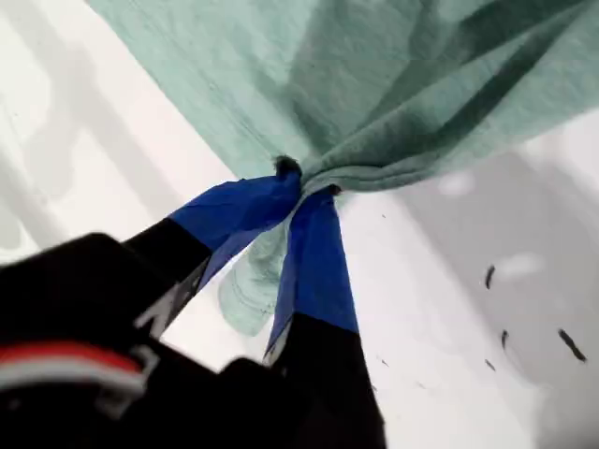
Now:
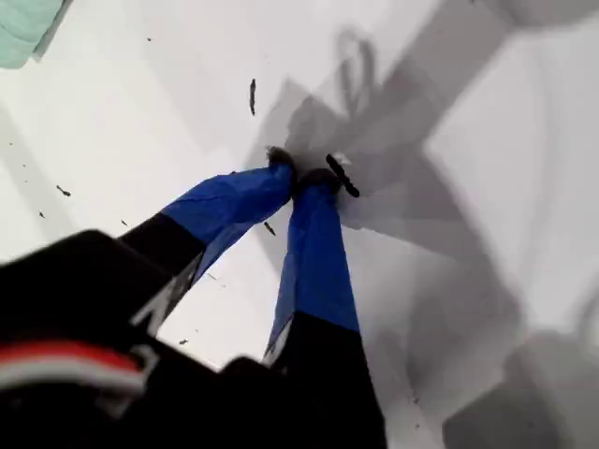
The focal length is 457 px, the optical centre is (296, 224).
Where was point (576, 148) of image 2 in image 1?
out of view
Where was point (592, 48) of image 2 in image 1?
out of view
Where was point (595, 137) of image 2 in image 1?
out of view
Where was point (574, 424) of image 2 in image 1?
out of view
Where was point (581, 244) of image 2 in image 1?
out of view
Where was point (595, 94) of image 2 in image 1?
out of view
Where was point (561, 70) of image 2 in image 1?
out of view
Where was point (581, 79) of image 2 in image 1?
out of view
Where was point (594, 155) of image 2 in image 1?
out of view
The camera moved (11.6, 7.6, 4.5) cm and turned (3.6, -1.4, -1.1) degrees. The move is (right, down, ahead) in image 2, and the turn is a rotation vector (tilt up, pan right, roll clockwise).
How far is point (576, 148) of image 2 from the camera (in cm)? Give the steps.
Match in image 1: out of view, so can't triangulate
Depth ~ 10.6 cm
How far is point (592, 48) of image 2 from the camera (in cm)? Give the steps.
Match in image 1: out of view, so can't triangulate
Depth ~ 9.6 cm
